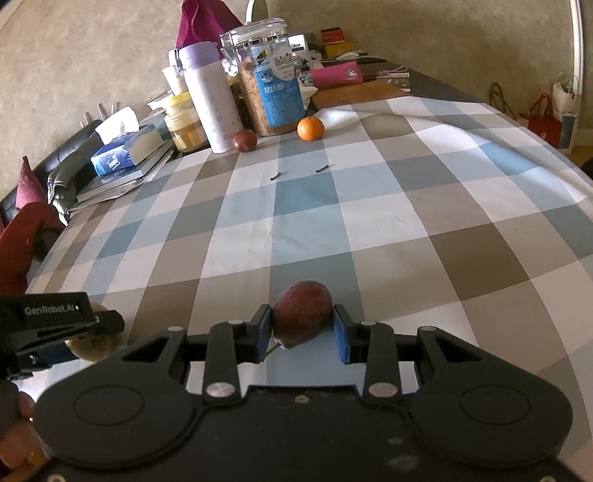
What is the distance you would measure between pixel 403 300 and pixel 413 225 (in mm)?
75

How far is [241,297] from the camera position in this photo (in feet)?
0.674

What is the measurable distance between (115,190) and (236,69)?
1.128 feet

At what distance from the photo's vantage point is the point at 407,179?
0.267 metres

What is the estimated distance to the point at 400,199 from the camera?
246 mm

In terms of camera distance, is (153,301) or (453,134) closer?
(153,301)

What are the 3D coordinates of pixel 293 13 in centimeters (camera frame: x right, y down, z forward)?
(-5.3, -120.9, 108.4)

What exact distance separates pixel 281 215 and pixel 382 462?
0.800ft

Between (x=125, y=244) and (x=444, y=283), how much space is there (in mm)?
355

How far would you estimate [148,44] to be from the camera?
1.105 metres

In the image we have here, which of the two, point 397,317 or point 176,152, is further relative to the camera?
point 176,152

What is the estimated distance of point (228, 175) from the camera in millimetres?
365

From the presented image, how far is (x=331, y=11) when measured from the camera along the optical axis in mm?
1077

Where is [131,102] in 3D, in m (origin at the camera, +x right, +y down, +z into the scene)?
(-1.086, -0.887, 1.334)

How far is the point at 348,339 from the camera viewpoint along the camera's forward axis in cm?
9.5

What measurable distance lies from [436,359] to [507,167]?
29.7 centimetres

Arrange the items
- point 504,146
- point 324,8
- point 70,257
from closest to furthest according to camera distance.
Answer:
point 504,146
point 70,257
point 324,8

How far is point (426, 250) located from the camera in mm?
197

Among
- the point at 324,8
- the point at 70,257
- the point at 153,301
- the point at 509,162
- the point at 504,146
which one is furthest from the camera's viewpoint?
the point at 324,8

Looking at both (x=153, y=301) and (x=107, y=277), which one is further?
(x=107, y=277)

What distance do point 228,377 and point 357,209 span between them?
21.2cm

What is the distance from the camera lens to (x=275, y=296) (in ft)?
0.653

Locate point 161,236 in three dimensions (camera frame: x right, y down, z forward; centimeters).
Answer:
(-16.8, -0.8, 29.5)
